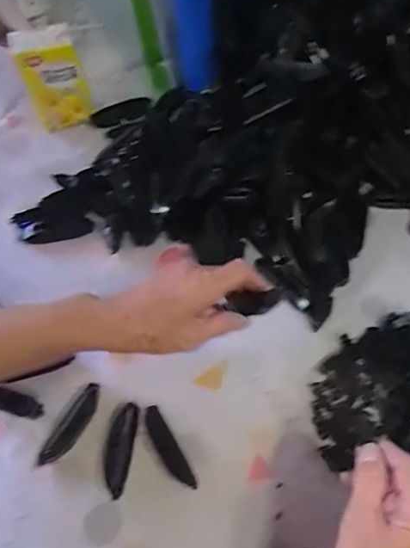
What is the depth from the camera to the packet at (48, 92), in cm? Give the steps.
Edge pixels: (42, 47), (71, 127)
Physical span parallel to the image plane ≈ 10.6 cm
Span in the image = sqrt((71 - 42)^2 + (127 - 47)^2) = 85 px
Focal length ≈ 480 px
Distance from the camera = focal length * physical span / span in the image = 480 * 10.6 / 85 = 59.9 cm
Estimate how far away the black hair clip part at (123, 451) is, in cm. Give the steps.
Edge pixels: (130, 402), (112, 497)
Physical span parallel to the image plane ≈ 8.6 cm
Span in the image = sqrt((130 - 112)^2 + (497 - 402)^2) = 97 px
Distance from the camera = focal length * physical span / span in the image = 480 * 8.6 / 97 = 42.6 cm
